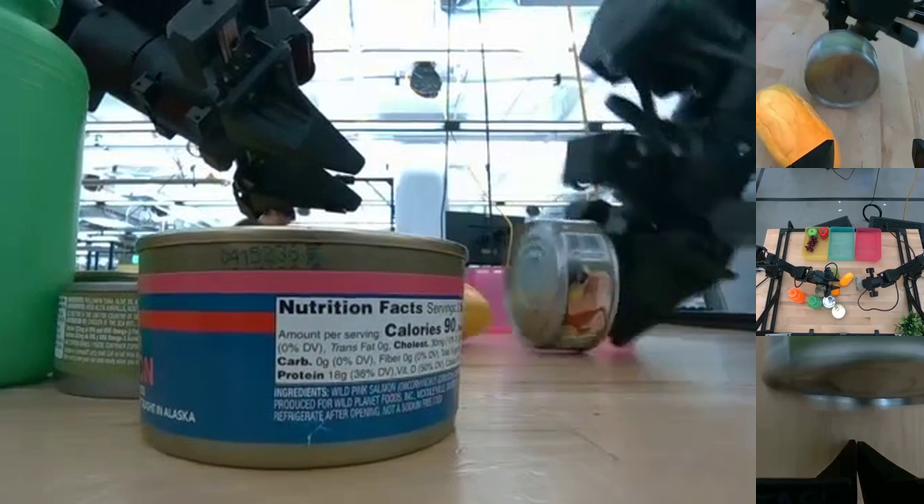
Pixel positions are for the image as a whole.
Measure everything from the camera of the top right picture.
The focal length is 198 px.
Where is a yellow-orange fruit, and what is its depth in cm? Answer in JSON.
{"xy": [790, 131], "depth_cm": 16.2}
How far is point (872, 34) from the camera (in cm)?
23.3
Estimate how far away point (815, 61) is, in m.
0.203
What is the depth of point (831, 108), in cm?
24.8
